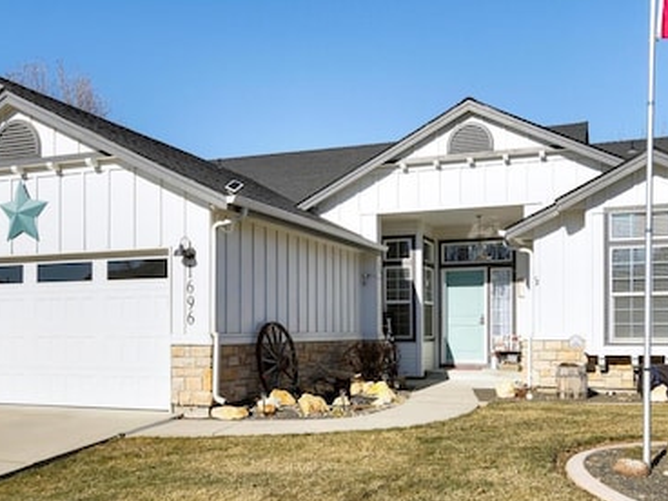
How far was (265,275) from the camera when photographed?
11.2 metres

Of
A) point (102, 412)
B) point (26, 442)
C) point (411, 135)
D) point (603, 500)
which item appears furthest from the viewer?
point (411, 135)

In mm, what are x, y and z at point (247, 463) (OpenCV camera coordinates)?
(-829, 2048, 6527)

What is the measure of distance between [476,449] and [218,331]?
4.12 m

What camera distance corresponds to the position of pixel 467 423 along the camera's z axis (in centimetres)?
892

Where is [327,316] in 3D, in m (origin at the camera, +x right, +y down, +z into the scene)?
(-0.13, 1.29, 13.40)

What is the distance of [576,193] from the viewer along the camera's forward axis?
1205cm

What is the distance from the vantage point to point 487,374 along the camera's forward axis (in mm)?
15370

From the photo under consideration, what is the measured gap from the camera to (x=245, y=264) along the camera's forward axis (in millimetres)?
10566

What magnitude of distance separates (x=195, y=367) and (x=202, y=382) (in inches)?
9.1

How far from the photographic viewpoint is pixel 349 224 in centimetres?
1527

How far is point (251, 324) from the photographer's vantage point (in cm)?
1065

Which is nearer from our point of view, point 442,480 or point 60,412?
point 442,480

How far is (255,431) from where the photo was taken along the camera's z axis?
8451 mm

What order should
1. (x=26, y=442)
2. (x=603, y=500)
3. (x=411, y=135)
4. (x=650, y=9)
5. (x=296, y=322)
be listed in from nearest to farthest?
(x=603, y=500) → (x=650, y=9) → (x=26, y=442) → (x=296, y=322) → (x=411, y=135)

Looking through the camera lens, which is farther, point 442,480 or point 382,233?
point 382,233

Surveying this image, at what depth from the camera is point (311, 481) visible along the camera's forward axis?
227 inches

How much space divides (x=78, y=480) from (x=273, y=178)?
12783mm

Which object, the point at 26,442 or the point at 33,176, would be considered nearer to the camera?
the point at 26,442

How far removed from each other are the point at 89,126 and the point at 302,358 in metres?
5.16

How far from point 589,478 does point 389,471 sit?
1.67 metres

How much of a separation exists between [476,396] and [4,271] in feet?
26.7

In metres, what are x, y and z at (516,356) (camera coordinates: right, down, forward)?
(4.07, 2.40, 15.70)
